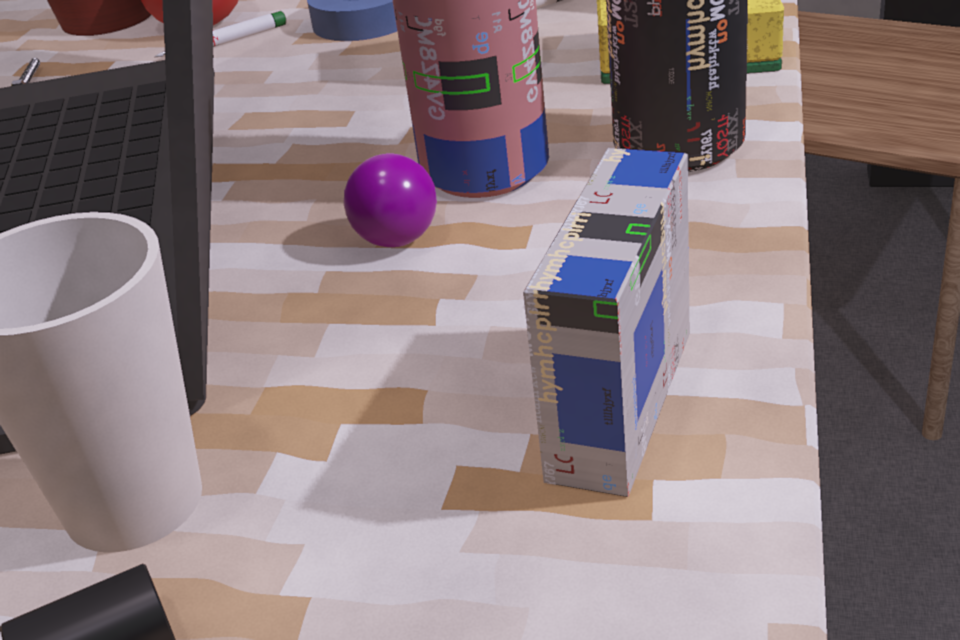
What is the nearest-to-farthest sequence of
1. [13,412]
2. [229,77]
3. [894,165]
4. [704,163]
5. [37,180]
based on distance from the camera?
1. [13,412]
2. [704,163]
3. [37,180]
4. [229,77]
5. [894,165]

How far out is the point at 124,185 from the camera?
1.851ft

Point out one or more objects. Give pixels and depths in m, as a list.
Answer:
- pen (245, 29): 0.741 m
- box (610, 319): 0.334 m

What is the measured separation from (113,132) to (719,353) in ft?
1.156

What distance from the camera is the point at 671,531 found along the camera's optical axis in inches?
14.12

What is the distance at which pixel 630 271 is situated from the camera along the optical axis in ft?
1.120

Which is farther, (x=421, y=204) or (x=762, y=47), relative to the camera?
(x=762, y=47)

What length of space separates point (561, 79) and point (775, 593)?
1.218 feet

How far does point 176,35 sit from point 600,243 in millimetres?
140

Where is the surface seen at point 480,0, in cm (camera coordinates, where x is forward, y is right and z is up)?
(48.5, 0.0, 13.0)

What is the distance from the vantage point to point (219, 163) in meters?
0.602

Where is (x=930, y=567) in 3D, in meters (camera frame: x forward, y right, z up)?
(1.540, 0.584, -0.321)

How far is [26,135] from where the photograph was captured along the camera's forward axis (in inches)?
24.65

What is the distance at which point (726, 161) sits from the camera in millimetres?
545

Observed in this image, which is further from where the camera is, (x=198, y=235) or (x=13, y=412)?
(x=198, y=235)

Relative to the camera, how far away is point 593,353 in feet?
1.126

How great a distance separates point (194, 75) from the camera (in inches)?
14.71

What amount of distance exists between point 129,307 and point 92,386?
25mm
